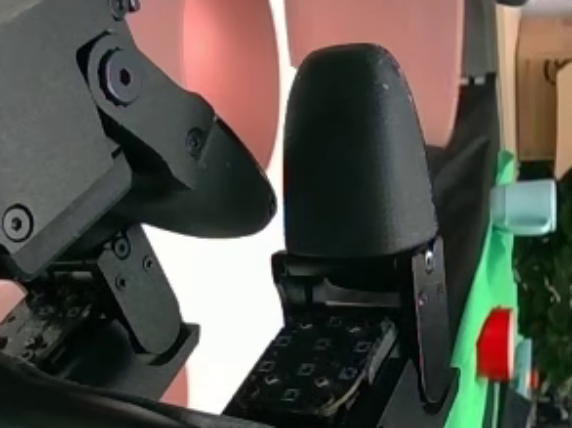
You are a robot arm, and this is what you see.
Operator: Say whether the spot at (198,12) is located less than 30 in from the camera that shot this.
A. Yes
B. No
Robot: A.
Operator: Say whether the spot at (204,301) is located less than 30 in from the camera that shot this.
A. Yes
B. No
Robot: A.
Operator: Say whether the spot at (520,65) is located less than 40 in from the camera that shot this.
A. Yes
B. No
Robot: B.
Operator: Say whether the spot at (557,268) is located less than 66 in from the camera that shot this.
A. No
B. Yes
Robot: A.
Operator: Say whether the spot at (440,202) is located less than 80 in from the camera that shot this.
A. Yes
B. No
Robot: A.
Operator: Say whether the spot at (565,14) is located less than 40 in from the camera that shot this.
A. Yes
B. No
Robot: B.
